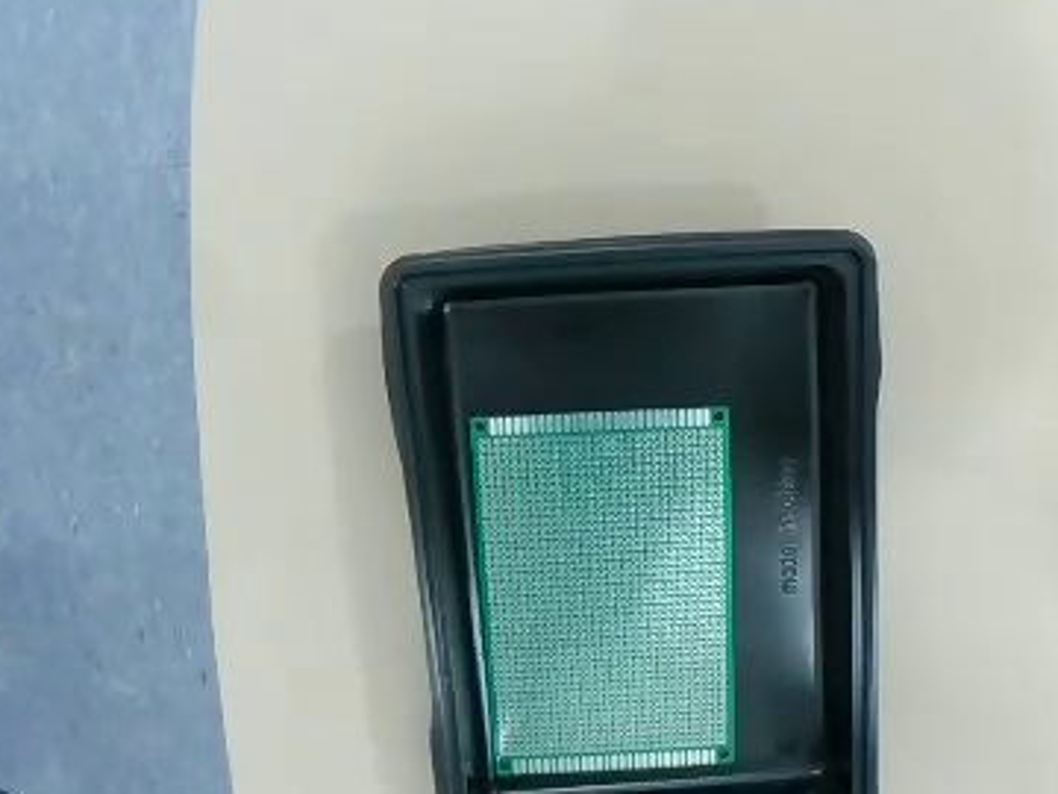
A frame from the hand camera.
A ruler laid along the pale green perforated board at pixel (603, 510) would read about 0.117 metres.
